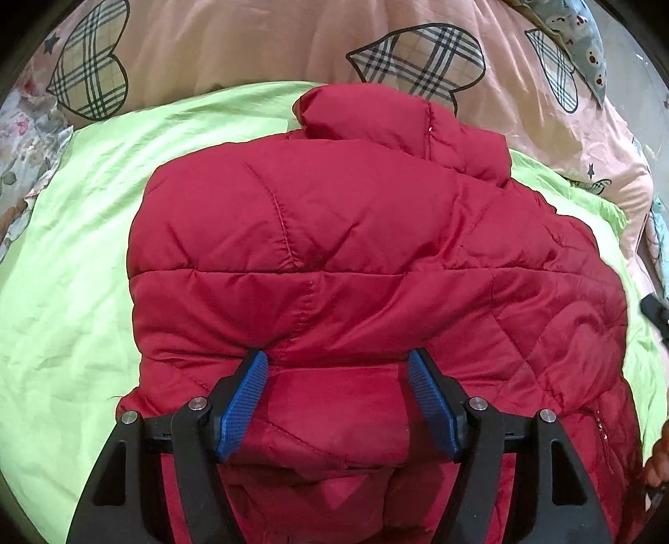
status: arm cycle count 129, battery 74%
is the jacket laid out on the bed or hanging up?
It's laid out on the bed.
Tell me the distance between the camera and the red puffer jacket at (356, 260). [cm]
About 10.3 centimetres from the camera.
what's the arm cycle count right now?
129 cycles
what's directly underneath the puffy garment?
A light green sheet is under it.
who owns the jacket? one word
Unknown
